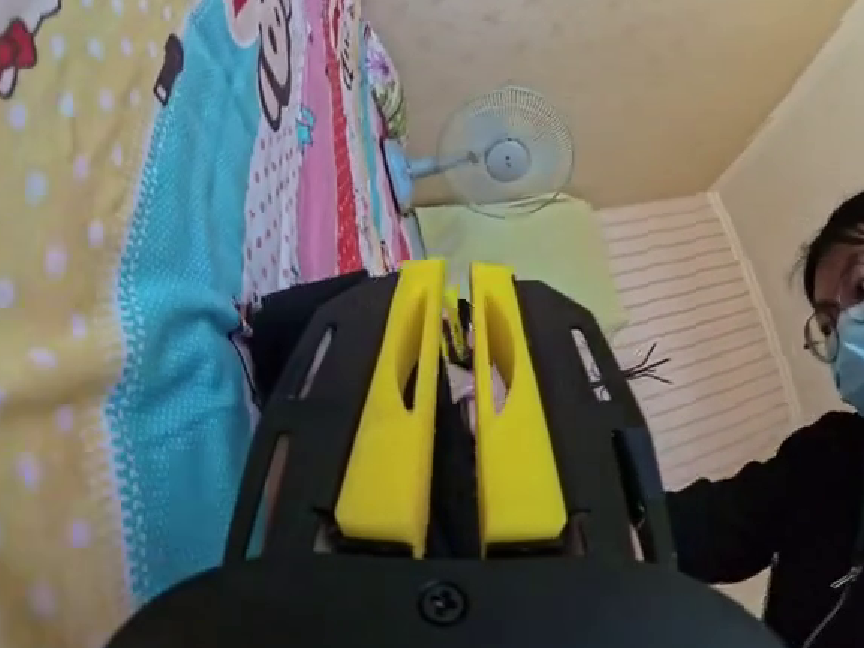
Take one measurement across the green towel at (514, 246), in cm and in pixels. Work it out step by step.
True size ≈ 125.7 cm
Endpoints: (418, 220), (609, 272)
Size in the image = √((609 − 418)² + (272 − 220)²) = 198 px
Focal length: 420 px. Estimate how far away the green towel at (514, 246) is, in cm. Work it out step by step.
Distance = focal length × true size / size in the image = 420 × 125.7 / 198 = 266.6 cm
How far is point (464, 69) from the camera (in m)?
1.601
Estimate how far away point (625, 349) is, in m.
2.691
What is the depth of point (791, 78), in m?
1.926
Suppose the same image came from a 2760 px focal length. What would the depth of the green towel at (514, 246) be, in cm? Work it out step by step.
Distance = focal length × true size / size in the image = 2760 × 125.7 / 198 = 1752.2 cm
